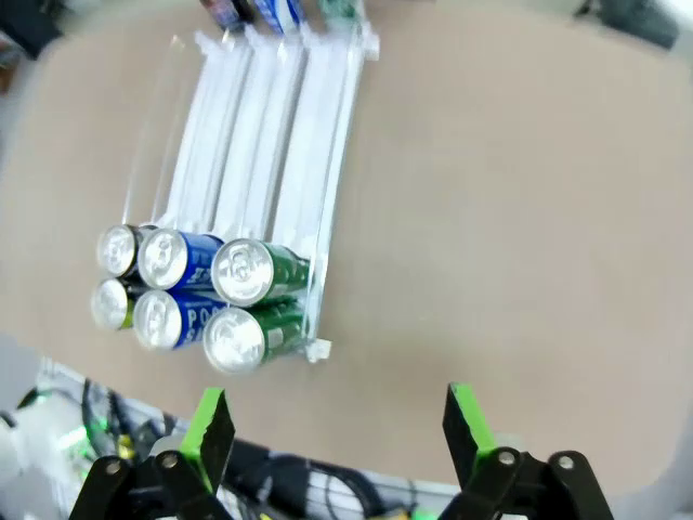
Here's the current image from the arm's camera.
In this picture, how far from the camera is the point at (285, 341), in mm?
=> Its depth is about 331 millimeters.
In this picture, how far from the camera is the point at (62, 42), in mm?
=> Its depth is about 548 millimeters.
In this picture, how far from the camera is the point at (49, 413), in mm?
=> Its depth is about 573 millimeters.
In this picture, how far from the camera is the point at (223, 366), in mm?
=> Its depth is about 287 millimeters.
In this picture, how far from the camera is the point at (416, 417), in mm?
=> Its depth is about 400 millimeters.
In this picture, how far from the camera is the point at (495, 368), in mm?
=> Its depth is about 388 millimeters.
